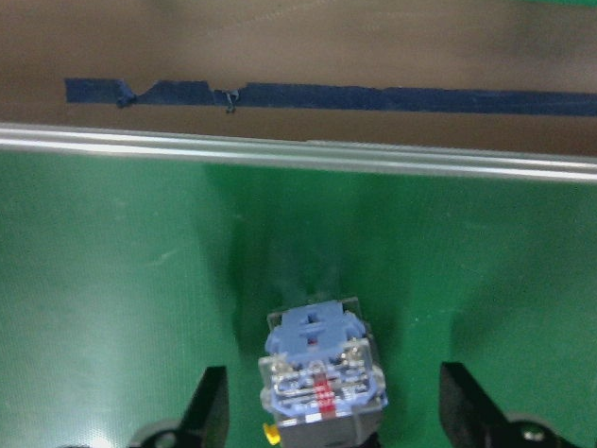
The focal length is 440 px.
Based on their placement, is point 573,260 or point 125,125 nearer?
point 573,260

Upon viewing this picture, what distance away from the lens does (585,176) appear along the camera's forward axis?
133mm

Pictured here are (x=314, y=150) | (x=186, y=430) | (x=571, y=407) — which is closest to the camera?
(x=186, y=430)

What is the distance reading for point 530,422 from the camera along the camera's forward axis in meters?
0.11

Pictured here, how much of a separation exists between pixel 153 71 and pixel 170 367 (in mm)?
118

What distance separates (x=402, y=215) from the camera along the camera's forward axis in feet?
0.44

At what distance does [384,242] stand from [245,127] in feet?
0.29

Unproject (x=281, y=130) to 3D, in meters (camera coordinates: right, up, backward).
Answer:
(-0.008, 0.041, -0.194)

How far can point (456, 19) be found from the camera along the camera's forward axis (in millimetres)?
177

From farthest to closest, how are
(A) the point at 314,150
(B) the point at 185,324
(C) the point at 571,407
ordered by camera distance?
(C) the point at 571,407
(B) the point at 185,324
(A) the point at 314,150

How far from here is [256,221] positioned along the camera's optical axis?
0.14 meters

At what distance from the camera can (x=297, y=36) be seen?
178 mm

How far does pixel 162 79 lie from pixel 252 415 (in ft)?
0.46

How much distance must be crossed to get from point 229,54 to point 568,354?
0.17m

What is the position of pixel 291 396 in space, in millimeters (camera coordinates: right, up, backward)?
(-2, -51, -131)

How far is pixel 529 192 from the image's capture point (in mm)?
134

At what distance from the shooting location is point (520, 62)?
0.18 m

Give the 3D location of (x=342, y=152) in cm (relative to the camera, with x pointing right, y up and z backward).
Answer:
(1.3, 2.1, -13.0)

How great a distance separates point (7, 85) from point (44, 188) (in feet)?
0.28

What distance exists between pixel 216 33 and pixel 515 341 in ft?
0.54

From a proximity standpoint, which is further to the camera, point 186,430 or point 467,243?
point 467,243

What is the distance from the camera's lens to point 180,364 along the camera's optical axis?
15.7 centimetres
